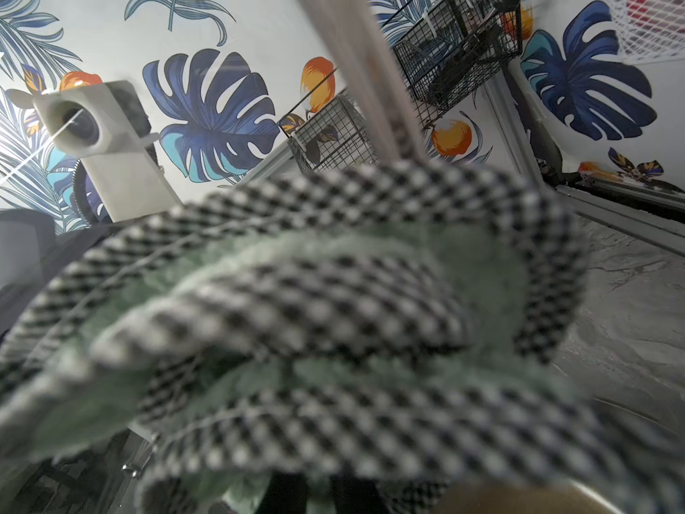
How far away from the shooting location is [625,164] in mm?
491

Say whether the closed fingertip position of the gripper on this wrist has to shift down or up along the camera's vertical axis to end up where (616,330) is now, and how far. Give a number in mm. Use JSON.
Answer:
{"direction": "down", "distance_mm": 37}

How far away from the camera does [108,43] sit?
0.488m

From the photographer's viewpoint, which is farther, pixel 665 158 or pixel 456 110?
pixel 456 110

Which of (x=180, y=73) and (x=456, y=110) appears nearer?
(x=180, y=73)

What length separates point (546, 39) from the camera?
0.450m

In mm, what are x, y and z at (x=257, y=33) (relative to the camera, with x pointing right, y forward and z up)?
(-157, 515, 385)

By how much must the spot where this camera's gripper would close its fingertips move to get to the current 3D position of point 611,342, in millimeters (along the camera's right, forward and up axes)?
(338, 288, -49)

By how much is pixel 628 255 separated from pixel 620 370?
0.594 feet

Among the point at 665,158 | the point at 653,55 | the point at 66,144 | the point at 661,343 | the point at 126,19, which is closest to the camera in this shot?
the point at 66,144

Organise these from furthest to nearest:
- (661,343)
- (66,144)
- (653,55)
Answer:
1. (661,343)
2. (653,55)
3. (66,144)

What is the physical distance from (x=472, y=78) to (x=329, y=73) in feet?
0.841

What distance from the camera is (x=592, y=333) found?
1.320 feet

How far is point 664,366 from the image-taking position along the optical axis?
0.340 m

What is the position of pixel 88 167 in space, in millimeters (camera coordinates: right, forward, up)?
(-156, 165, 51)

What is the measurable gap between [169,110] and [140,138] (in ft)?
1.562

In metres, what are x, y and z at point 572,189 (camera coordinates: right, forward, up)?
(0.464, 0.616, 0.128)

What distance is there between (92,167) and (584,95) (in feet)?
2.062

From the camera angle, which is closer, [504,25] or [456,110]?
[504,25]

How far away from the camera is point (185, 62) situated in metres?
0.516

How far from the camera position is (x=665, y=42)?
207 mm

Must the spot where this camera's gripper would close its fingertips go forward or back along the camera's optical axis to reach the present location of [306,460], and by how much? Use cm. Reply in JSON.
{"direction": "back", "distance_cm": 4.4}

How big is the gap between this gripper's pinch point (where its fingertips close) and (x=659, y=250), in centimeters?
55.6

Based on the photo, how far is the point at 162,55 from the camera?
0.507 metres

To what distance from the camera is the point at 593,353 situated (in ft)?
1.264

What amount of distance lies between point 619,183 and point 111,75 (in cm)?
93.7

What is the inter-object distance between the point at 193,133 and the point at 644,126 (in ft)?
2.402
